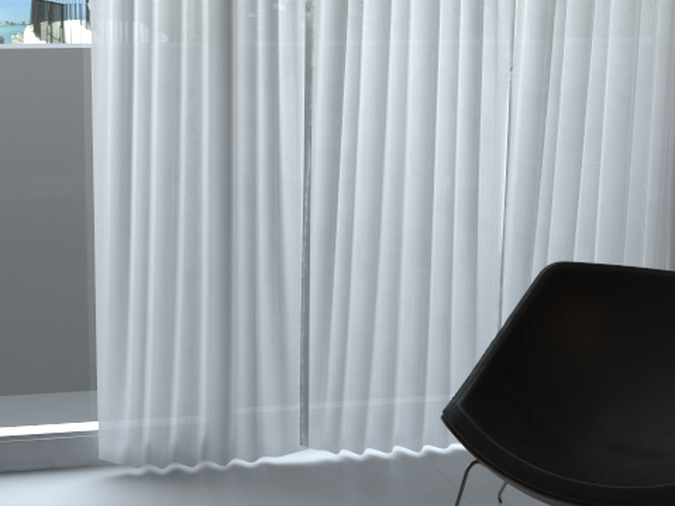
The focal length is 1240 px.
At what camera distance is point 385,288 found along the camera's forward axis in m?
3.73

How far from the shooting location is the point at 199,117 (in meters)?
3.44

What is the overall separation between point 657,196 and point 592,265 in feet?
2.25

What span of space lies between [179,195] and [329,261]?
1.56 feet

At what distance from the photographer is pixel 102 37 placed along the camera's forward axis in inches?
131

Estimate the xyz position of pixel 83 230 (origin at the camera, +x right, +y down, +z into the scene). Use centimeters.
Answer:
(-73, -6, 355)

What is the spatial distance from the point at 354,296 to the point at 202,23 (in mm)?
932

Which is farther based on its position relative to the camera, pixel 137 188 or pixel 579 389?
pixel 137 188

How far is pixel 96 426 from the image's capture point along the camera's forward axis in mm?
3665

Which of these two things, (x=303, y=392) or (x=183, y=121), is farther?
(x=303, y=392)

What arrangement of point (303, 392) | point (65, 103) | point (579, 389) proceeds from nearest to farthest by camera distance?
point (579, 389)
point (65, 103)
point (303, 392)

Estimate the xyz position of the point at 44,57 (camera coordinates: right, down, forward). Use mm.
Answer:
(-820, -549, 3415)

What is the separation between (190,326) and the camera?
3.56 meters

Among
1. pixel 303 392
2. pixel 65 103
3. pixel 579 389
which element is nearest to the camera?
pixel 579 389

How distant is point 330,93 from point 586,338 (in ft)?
3.18

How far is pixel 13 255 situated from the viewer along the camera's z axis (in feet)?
11.5

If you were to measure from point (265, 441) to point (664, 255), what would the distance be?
1.34m

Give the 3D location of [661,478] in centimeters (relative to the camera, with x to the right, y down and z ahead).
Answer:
(74, 52, 297)

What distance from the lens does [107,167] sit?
11.3 ft

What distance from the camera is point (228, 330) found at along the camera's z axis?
11.7ft

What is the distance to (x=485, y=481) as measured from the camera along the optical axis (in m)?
3.66

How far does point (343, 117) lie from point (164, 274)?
69cm
